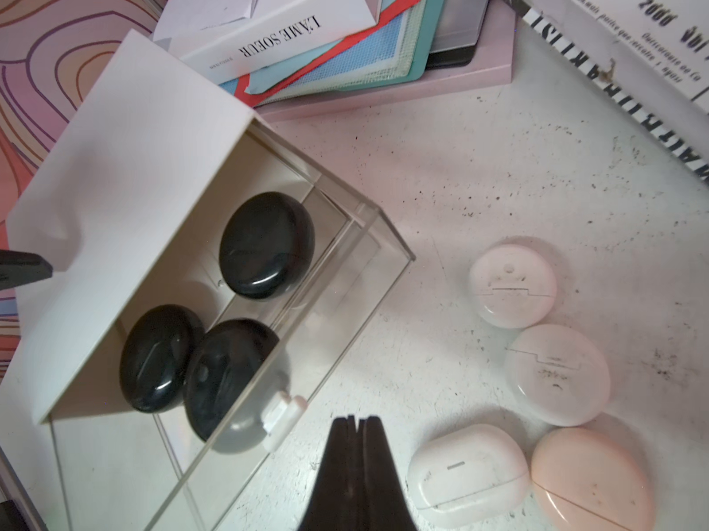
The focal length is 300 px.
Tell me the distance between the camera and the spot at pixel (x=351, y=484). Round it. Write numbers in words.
Seven centimetres.
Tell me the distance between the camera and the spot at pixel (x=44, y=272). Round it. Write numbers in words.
Fifteen centimetres.
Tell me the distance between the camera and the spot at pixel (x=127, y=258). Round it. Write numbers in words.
Fourteen centimetres.
